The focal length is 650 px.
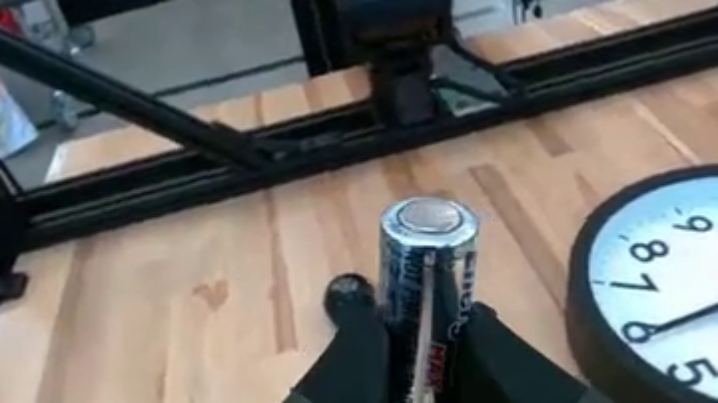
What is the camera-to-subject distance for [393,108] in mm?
564

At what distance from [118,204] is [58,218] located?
5.5cm

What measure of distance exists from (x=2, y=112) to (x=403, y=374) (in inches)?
111.98

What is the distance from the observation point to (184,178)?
58.2 centimetres

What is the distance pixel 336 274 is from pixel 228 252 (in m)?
0.097

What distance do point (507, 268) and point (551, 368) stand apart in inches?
14.30

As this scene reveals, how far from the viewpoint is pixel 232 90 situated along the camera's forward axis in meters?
2.735

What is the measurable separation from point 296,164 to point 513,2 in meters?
2.532

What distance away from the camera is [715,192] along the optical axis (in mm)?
415

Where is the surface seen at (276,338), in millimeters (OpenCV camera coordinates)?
(-55, 91, 426)

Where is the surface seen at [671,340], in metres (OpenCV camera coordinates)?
(0.166, 0.074, 0.340)

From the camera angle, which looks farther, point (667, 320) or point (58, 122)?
point (58, 122)

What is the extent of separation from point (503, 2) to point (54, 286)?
8.776ft

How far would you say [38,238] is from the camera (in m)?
0.559

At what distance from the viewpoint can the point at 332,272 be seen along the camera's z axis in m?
0.468

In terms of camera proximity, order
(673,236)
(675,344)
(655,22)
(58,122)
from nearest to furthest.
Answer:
(675,344) < (673,236) < (655,22) < (58,122)

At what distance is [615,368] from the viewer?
1.052ft

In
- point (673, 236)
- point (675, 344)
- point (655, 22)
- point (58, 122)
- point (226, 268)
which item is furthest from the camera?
point (58, 122)

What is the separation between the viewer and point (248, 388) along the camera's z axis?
1.299 feet

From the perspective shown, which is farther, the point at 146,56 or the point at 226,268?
the point at 146,56

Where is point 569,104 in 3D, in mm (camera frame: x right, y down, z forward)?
(188, -86, 581)

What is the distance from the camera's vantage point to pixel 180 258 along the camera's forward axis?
51.4 centimetres

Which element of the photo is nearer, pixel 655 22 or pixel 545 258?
pixel 545 258
